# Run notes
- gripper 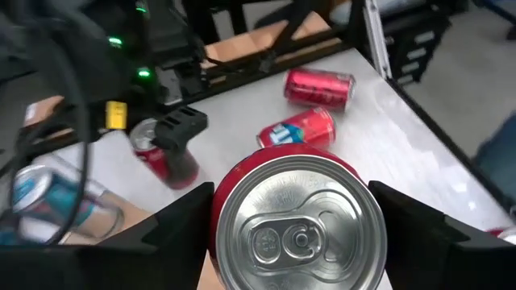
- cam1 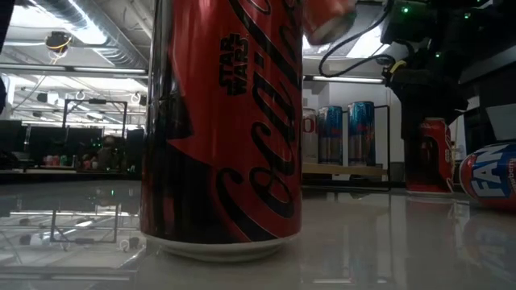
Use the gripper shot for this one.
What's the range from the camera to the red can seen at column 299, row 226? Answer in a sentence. That's 80 mm.
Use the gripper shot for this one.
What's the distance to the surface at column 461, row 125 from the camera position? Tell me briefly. Close to 1278 mm.
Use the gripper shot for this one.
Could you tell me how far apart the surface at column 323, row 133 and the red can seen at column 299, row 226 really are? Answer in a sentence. It comes to 338 mm.
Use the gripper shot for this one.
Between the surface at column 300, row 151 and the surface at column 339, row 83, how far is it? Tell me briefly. About 389 mm apart.
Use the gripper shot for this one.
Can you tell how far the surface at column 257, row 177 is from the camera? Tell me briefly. Roughly 83 mm from the viewpoint.
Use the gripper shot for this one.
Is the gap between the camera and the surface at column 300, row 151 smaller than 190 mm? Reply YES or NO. YES
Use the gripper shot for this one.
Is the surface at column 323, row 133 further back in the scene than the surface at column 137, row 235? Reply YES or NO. YES
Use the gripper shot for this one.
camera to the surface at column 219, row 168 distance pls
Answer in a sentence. The camera is 453 mm from the surface at column 219, row 168.
